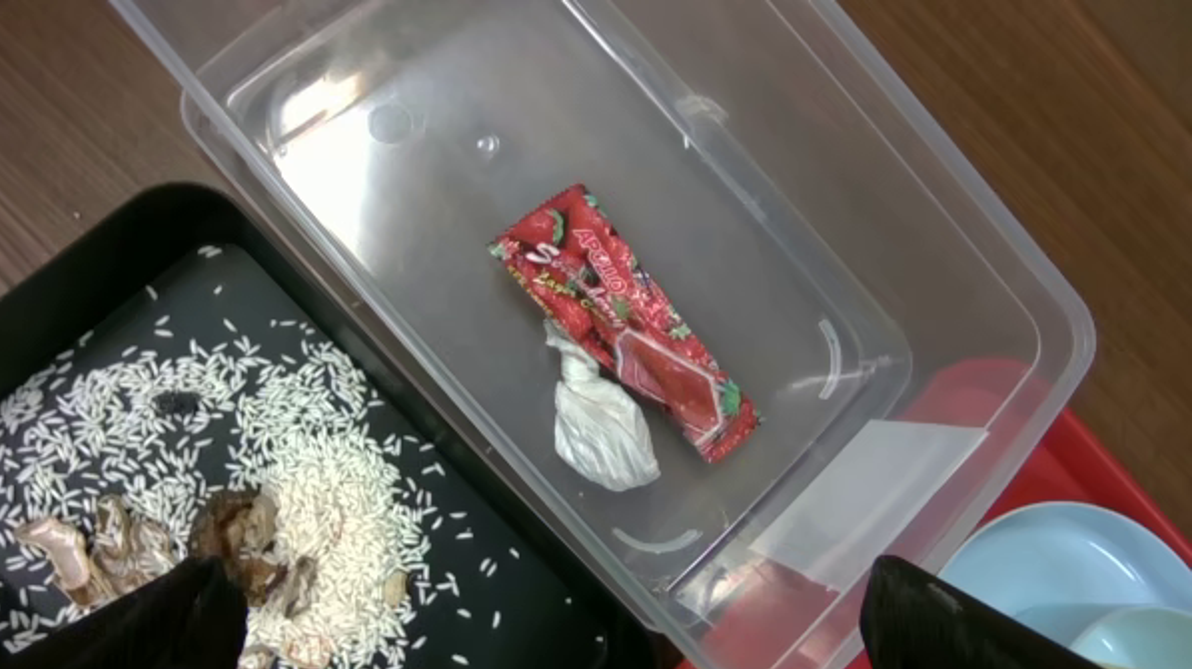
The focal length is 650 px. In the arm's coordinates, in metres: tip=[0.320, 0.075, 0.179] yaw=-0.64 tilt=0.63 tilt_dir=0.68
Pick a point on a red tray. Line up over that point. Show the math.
Red tray: at (1075, 472)
Going straight down, the gripper lands at: (473, 503)
Error right in the picture ~ 0.314 m
Error up in the picture ~ 0.014 m
Picture right, in the arm's axes = (cos(yaw), sin(yaw)) = (cos(-0.64), sin(-0.64)) = (0.802, -0.597)
Picture up, in the arm's axes = (-sin(yaw), cos(yaw)) = (0.597, 0.802)
Move = error right * picture right + error up * picture up = 0.314 * (0.802, -0.597) + 0.014 * (0.597, 0.802) = (0.260, -0.176) m
Goal = tip + move = (0.320, 0.075) + (0.260, -0.176) = (0.580, -0.101) m
Length of the move = sqrt(0.260**2 + (-0.176)**2) = 0.314 m
Lined up before moving (within 0.02 m)? 0.314 >= 0.02, so no
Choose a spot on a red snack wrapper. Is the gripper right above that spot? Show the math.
Red snack wrapper: at (564, 252)
Going straight down, the gripper lands at: (473, 503)
Error right in the picture ~ 0.035 m
Error up in the picture ~ 0.107 m
Picture right, in the arm's axes = (cos(yaw), sin(yaw)) = (cos(-0.64), sin(-0.64)) = (0.802, -0.597)
Picture up, in the arm's axes = (-sin(yaw), cos(yaw)) = (0.597, 0.802)
Move = error right * picture right + error up * picture up = 0.035 * (0.802, -0.597) + 0.107 * (0.597, 0.802) = (0.092, 0.065) m
Goal = tip + move = (0.320, 0.075) + (0.092, 0.065) = (0.412, 0.140) m
Length of the move = sqrt(0.092**2 + 0.065**2) = 0.113 m
Lined up (within 0.02 m)? 0.113 >= 0.02, so no
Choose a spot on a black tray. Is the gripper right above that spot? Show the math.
Black tray: at (84, 292)
Going straight down, the gripper lands at: (473, 503)
Error right in the picture ~ -0.152 m
Error up in the picture ~ 0.080 m
Picture right, in the arm's axes = (cos(yaw), sin(yaw)) = (cos(-0.64), sin(-0.64)) = (0.802, -0.597)
Picture up, in the arm's axes = (-sin(yaw), cos(yaw)) = (0.597, 0.802)
Move = error right * picture right + error up * picture up = -0.152 * (0.802, -0.597) + 0.080 * (0.597, 0.802) = (-0.074, 0.155) m
Goal = tip + move = (0.320, 0.075) + (-0.074, 0.155) = (0.246, 0.230) m
Length of the move = sqrt((-0.074)**2 + 0.155**2) = 0.172 m
Lined up (within 0.02 m)? 0.172 >= 0.02, so no
